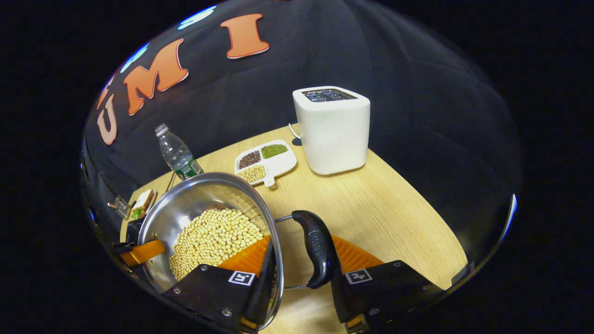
The estimated depth of point [383, 258] from the camera is 14.7 centimetres.
Measured point to point, point [406, 242] and point [383, 258] are 4.8 centimetres apart.
Measured from the camera, the closer of point [171, 190] and point [338, 89] is point [171, 190].
Depth-wise, of point [211, 267] and point [406, 242], the nearer is point [211, 267].
The distance between the lens and point [326, 63] is 47.0 centimetres.
The camera is separated from point [365, 233] by 18.7 centimetres.
The segment joining point [365, 233] and point [326, 63] has a length of 68.9 centimetres.
